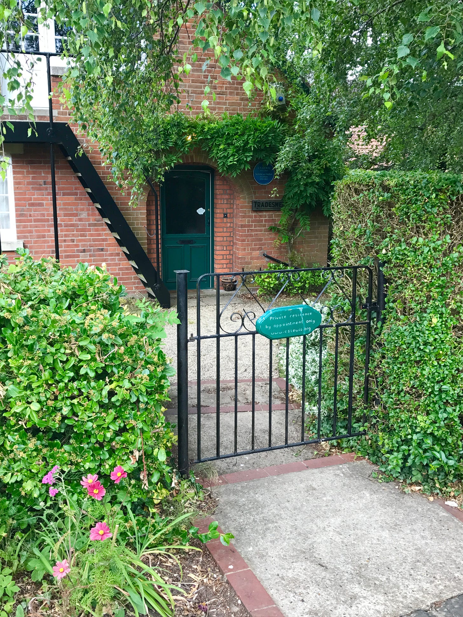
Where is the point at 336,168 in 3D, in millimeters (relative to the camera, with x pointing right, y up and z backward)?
(1859, 2467, -9438)

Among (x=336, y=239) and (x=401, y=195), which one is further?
(x=336, y=239)

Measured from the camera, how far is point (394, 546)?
295cm

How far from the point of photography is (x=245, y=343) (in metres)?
7.52

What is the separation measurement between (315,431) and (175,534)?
187 cm

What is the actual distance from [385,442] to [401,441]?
104 millimetres

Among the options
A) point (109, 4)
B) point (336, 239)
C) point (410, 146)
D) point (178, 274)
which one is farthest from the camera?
point (410, 146)

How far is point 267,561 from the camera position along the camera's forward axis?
282cm

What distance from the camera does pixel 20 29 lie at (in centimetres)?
345

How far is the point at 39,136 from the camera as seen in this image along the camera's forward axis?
7.91 m

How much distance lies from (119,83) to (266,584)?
414cm

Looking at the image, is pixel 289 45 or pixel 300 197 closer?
pixel 289 45

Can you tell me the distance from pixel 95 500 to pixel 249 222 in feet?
27.0

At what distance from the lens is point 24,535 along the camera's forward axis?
265cm

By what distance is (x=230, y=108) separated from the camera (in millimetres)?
10000

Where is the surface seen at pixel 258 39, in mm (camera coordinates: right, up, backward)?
(146, 1475, -2938)

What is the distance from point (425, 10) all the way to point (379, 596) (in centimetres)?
323

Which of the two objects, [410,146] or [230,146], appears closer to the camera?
[410,146]

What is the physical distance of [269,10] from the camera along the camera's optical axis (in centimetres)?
272

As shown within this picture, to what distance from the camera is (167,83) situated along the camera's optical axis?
6.19m

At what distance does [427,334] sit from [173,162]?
5.91m

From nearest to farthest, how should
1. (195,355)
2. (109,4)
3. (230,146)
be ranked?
(109,4), (195,355), (230,146)

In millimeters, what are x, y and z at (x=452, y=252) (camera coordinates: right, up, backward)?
(1392, 354, -3367)
